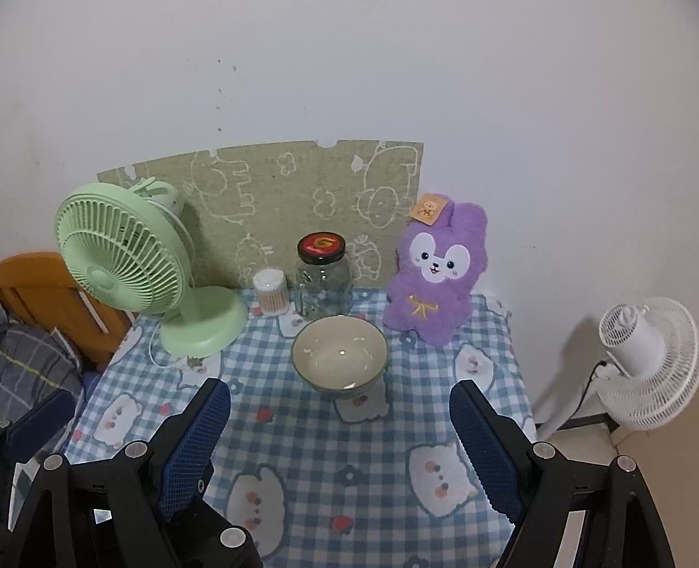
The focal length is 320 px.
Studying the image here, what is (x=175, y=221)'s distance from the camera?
0.41 m

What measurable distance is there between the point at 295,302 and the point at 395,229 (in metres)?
0.20

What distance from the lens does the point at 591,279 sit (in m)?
0.54

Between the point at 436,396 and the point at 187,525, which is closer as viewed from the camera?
the point at 187,525

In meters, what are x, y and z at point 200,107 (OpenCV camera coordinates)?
(-0.221, -0.269, 0.394)

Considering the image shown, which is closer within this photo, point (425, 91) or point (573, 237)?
point (425, 91)

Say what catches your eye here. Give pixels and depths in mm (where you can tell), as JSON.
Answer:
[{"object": "white floor fan", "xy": [647, 357]}, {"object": "green desk fan", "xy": [143, 278], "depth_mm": 322}, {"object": "checked tablecloth", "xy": [331, 451], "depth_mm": 364}]

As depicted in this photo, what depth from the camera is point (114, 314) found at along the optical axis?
0.66 m

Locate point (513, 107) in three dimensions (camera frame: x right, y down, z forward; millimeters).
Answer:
(239, -257, 371)

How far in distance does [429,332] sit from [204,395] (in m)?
0.42

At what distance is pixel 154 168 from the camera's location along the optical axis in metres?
0.46

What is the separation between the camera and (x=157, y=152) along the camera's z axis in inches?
17.21

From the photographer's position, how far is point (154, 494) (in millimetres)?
61

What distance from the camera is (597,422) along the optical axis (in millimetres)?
981

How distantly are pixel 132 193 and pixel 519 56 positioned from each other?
0.52 m

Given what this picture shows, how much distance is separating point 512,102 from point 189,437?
19.94 inches

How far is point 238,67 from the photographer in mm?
357

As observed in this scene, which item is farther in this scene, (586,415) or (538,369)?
(586,415)
